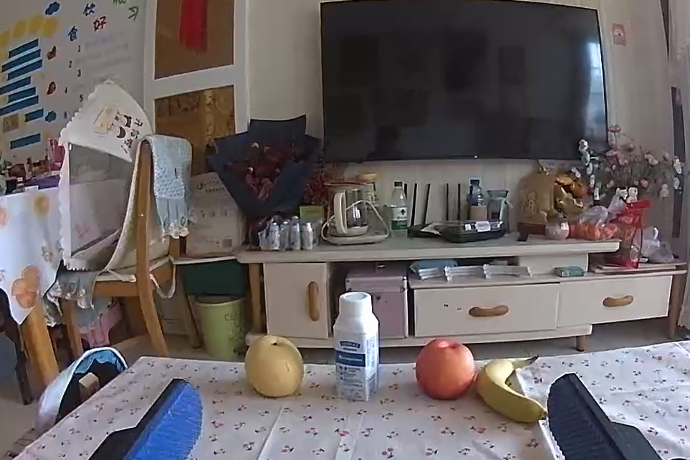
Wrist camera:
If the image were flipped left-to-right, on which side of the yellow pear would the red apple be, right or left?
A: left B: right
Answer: A
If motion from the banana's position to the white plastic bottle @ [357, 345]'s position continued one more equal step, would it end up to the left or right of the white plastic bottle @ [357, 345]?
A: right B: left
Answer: B
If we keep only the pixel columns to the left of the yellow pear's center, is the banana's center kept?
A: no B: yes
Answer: A
